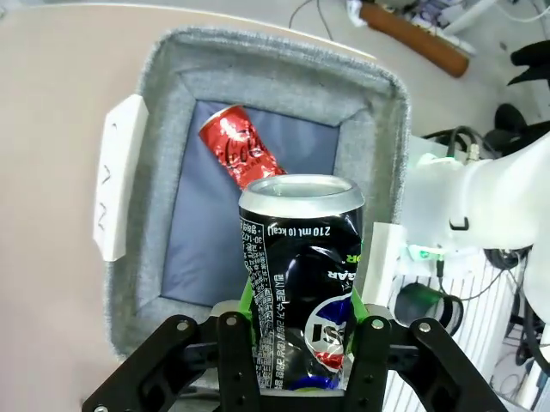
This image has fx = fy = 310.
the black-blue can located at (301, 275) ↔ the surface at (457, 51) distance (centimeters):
171.4
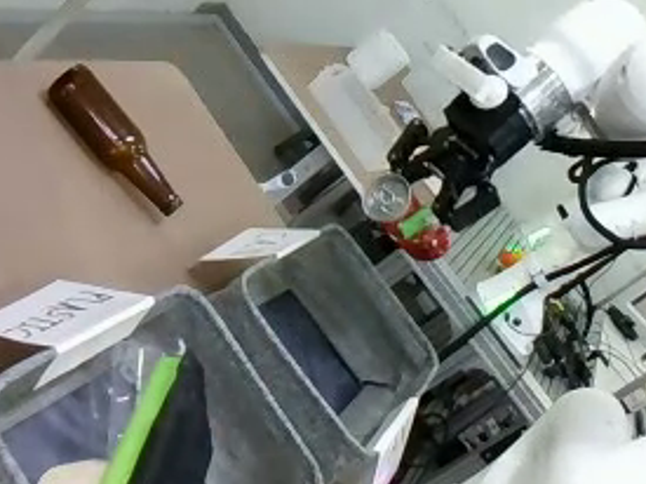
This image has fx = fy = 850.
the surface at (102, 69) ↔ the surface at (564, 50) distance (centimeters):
56.1
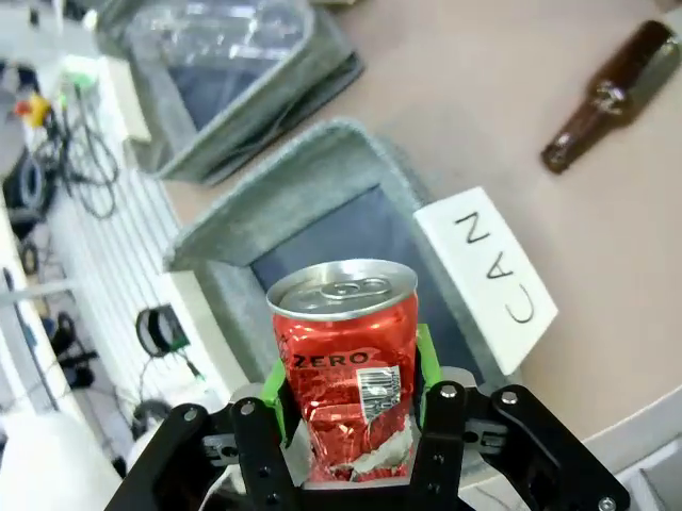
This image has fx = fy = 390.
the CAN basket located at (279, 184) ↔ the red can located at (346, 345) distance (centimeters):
23.9
